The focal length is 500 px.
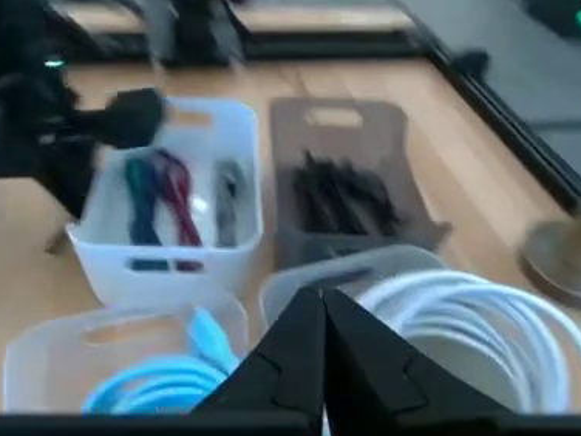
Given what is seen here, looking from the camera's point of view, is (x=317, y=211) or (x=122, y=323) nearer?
(x=122, y=323)

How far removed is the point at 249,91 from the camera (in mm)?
659

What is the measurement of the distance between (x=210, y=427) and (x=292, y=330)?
4.9cm

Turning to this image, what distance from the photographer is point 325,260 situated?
378 mm

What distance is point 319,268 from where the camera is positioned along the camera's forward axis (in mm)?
354

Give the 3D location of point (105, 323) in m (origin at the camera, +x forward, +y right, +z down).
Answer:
(0.382, -0.143, 0.082)

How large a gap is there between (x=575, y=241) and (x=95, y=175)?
423mm

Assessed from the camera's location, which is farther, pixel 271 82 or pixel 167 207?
pixel 271 82

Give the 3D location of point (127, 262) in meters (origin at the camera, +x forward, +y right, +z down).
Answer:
(0.348, -0.114, 0.031)

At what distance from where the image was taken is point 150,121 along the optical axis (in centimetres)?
36.8

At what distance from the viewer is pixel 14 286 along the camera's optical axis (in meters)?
0.40

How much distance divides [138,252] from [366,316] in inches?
10.85

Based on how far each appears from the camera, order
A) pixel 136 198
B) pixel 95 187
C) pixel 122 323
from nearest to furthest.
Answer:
pixel 122 323, pixel 95 187, pixel 136 198

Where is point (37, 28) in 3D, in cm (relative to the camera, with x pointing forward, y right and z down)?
(34.0, -17.3, -13.0)

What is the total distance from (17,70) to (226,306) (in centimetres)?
21.9

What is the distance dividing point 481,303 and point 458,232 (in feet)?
0.67

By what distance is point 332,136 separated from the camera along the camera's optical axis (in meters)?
0.54

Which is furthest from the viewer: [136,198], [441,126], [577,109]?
[577,109]

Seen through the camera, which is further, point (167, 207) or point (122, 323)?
point (167, 207)

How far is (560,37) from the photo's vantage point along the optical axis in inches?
125.65

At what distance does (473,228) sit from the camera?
0.52m

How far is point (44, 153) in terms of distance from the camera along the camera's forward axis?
35.5cm

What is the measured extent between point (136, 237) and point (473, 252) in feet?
1.05
